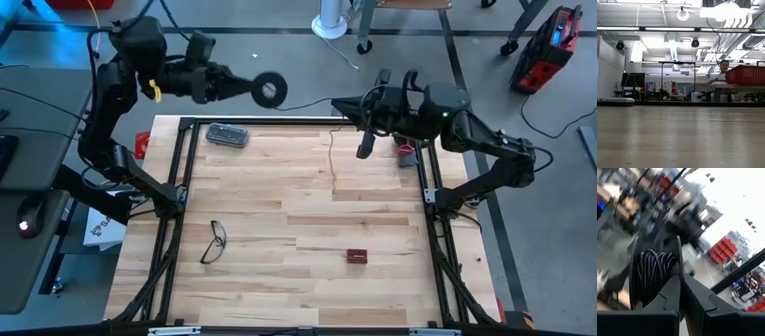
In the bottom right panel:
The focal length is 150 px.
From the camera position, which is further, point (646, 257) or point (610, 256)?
point (610, 256)

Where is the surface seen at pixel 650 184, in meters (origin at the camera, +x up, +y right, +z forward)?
(1.492, -0.678, 3.357)

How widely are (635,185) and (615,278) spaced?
2.609m

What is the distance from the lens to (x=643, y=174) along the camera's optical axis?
3163mm

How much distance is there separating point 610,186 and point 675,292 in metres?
2.641

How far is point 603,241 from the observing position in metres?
2.455

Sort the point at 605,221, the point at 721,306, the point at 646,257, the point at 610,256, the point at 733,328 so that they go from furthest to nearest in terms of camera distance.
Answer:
1. the point at 610,256
2. the point at 605,221
3. the point at 646,257
4. the point at 721,306
5. the point at 733,328

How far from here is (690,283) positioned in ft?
0.283

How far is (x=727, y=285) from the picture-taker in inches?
28.23

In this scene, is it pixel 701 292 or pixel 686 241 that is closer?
pixel 701 292

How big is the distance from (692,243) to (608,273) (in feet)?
2.269

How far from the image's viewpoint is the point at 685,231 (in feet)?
1.123

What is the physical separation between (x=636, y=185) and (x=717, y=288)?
277.3 centimetres

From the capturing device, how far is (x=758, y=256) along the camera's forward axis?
67.4cm

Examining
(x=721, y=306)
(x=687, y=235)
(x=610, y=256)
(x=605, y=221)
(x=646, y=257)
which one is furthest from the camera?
(x=610, y=256)

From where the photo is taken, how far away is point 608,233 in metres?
2.684

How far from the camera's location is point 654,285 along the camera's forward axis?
11.3 centimetres

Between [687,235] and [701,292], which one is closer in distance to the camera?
[701,292]

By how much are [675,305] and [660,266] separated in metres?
0.056

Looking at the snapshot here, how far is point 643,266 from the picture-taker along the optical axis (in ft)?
0.382

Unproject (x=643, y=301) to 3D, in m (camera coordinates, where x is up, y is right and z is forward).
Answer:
(-0.038, -0.028, 0.113)

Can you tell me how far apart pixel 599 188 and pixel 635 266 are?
2217mm

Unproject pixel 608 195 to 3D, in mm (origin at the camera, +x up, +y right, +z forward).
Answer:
(751, -958, 1949)
